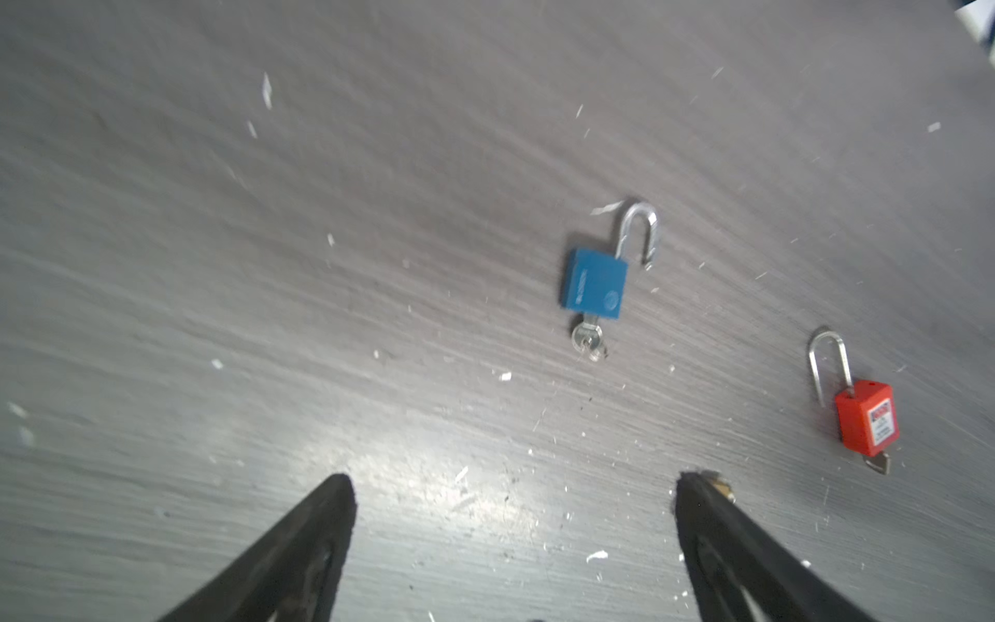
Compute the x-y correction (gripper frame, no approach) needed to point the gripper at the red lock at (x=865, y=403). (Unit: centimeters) right 29.0 cm / down 11.1 cm
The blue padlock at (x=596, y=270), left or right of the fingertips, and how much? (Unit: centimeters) right 5.3 cm
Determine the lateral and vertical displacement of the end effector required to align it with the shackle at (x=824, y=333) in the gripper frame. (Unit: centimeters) right 26.1 cm / down 6.6 cm
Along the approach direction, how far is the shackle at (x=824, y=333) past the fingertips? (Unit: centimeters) 17.9 cm
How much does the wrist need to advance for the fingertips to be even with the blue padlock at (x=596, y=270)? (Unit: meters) 0.127 m
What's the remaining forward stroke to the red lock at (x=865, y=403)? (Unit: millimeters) 151 mm
